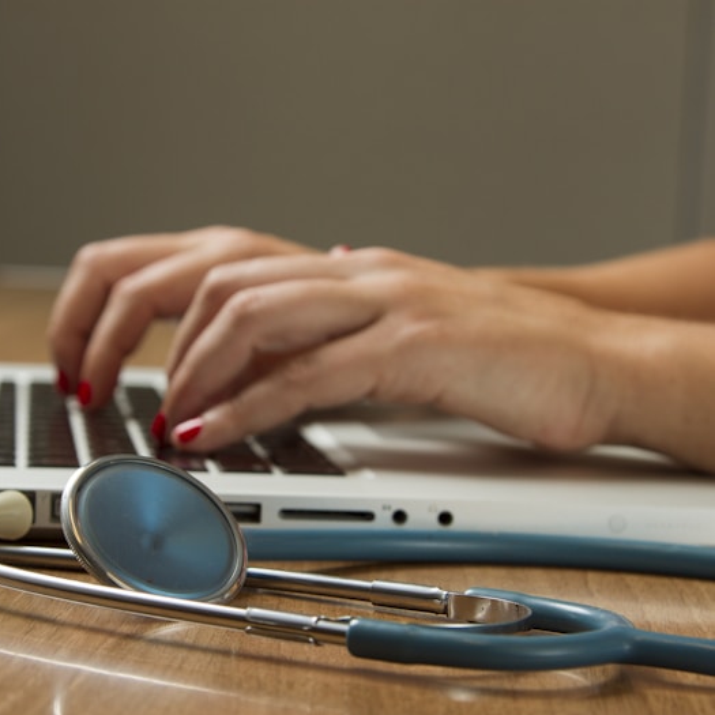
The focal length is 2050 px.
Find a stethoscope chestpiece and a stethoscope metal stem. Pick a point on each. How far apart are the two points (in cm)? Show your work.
Stethoscope chestpiece: pixel (153, 530), depth: about 45.2 cm
Stethoscope metal stem: pixel (308, 586), depth: about 45.6 cm
Gap across the image: about 3.7 cm
Depth gap = 45.6 - 45.2 = 0.4 cm
Straight-line distance = sqrt(gap across the image^2 + depth gap^2) = sqrt(3.7^2 + 0.4^2) = 3.7 cm
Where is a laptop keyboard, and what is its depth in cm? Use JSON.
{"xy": [119, 436], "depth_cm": 62.5}
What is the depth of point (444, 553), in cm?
49.7
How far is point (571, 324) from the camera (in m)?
0.613
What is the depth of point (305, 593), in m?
0.461
